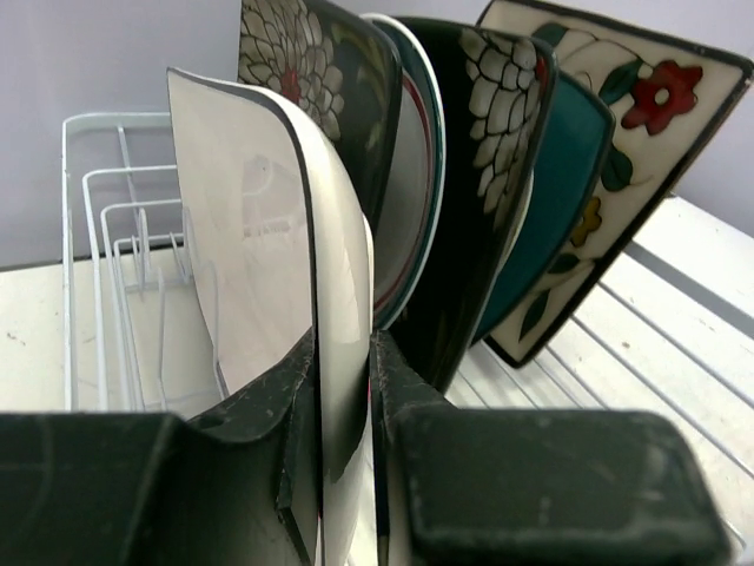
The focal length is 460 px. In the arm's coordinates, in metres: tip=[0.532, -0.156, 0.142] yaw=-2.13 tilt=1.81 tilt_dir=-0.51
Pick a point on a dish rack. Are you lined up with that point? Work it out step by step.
Dish rack: at (147, 359)
Where the gripper would land, going straight down: (307, 528)
Error right in the picture ≈ -0.110 m
Error up in the picture ≈ 0.088 m
Picture right, in the arm's axes = (cos(yaw), sin(yaw)) = (cos(-2.13), sin(-2.13)) = (-0.531, -0.848)
Picture up, in the arm's axes = (-sin(yaw), cos(yaw)) = (0.848, -0.531)
Move = error right × picture right + error up × picture up = -0.110 × (-0.531, -0.848) + 0.088 × (0.848, -0.531) = (0.133, 0.047) m
New position = tip + move = (0.532, -0.156) + (0.133, 0.047) = (0.665, -0.109) m
Distance to move = √(0.133² + 0.047²) = 0.141 m
Lined up (within 0.02 m)? 0.141 ≥ 0.02, so no
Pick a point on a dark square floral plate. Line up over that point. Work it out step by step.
Dark square floral plate: at (672, 89)
Where the gripper would land, going straight down: (307, 528)
Error right in the picture ≈ 0.163 m
Error up in the picture ≈ 0.165 m
Picture right, in the arm's axes = (cos(yaw), sin(yaw)) = (cos(-2.13), sin(-2.13)) = (-0.531, -0.848)
Picture up, in the arm's axes = (-sin(yaw), cos(yaw)) = (0.848, -0.531)
Move = error right × picture right + error up × picture up = 0.163 × (-0.531, -0.848) + 0.165 × (0.848, -0.531) = (0.053, -0.226) m
New position = tip + move = (0.532, -0.156) + (0.053, -0.226) = (0.585, -0.382) m
Distance to move = √(0.053² + (-0.226)²) = 0.232 m
Already lined up (within 0.02 m)? 0.232 ≥ 0.02, so no
